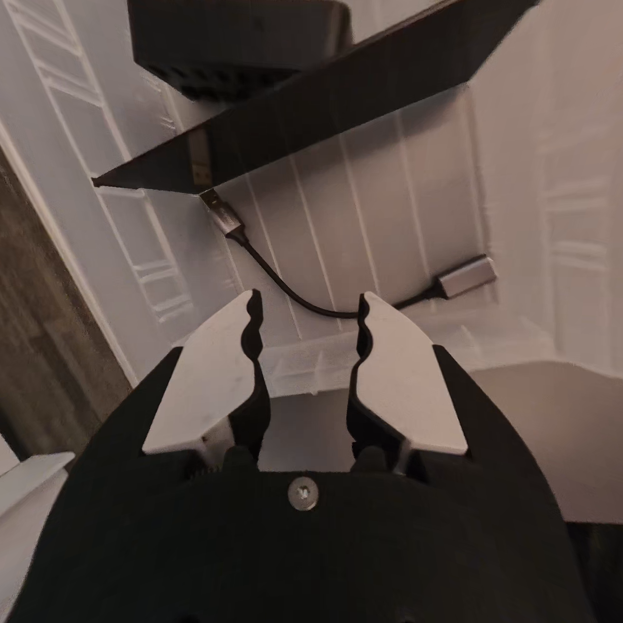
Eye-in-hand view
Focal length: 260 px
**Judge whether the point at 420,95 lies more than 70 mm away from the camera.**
yes

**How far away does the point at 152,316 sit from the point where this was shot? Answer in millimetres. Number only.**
144

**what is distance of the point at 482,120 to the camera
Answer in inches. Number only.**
5.9

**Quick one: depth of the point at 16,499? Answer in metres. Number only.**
1.373

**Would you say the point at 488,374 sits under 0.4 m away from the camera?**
yes

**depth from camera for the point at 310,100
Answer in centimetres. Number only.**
11.4

